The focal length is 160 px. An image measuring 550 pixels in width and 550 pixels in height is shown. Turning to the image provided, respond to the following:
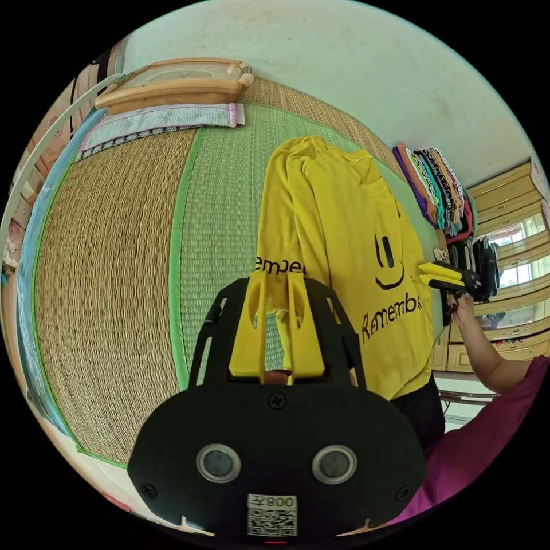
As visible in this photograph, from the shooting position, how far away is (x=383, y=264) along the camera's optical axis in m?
0.365

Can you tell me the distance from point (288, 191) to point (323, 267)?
0.156 m

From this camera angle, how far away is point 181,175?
20.5cm

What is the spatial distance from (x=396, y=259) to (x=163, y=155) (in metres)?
0.612

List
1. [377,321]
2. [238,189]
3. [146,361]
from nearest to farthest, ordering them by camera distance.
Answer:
[146,361], [238,189], [377,321]

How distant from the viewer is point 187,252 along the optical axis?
196 millimetres

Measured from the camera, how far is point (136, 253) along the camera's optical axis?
6.61 inches

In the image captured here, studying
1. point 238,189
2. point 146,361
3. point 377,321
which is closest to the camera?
point 146,361

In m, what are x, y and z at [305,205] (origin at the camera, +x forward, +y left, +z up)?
(0.285, -0.052, 0.140)

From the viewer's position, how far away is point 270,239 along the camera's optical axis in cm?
24.4

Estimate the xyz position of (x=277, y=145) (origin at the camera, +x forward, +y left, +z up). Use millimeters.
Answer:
(293, 3, 306)

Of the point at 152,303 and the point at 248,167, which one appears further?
the point at 248,167

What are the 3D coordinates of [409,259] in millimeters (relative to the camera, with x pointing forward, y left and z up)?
(429, -438, 64)

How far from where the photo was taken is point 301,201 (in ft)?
0.922

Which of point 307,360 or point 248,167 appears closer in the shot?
point 307,360

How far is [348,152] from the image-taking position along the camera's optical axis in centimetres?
41.1

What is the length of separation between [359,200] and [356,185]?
0.058m

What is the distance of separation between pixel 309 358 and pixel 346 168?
508 mm

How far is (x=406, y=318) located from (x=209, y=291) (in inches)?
19.81

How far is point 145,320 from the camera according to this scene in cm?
16.1

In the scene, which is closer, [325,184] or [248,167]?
[248,167]

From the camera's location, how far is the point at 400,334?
353mm

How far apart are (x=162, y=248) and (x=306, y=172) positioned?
1.028ft
